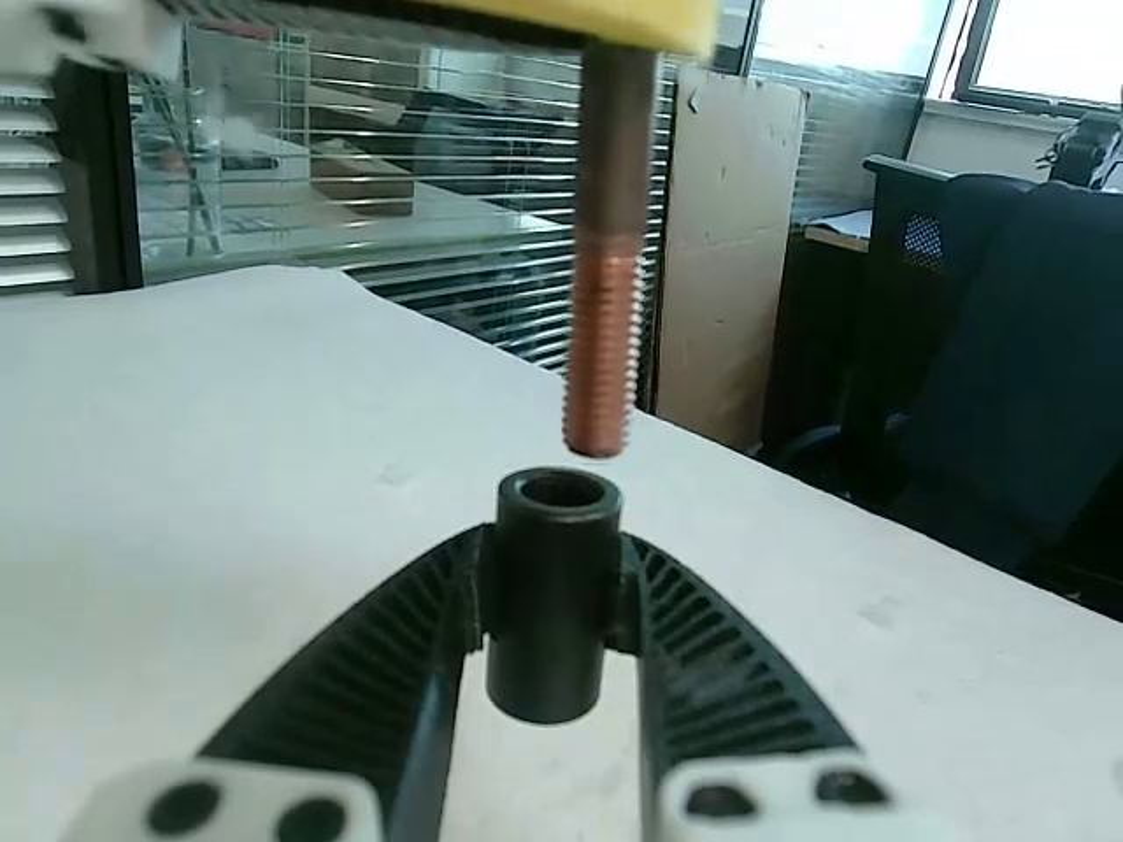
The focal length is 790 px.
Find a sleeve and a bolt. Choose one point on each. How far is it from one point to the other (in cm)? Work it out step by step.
Sleeve: pixel (557, 588), depth ≈ 12.6 cm
Bolt: pixel (595, 264), depth ≈ 10.8 cm
Gap across the image ≈ 4.8 cm
Depth gap = 12.6 - 10.8 = 1.8 cm
Straight-line distance = sqrt(gap across the image^2 + depth gap^2) = sqrt(4.8^2 + 1.8^2) = 5.1 cm
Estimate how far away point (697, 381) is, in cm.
132.1
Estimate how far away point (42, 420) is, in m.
0.42
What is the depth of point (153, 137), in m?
0.66
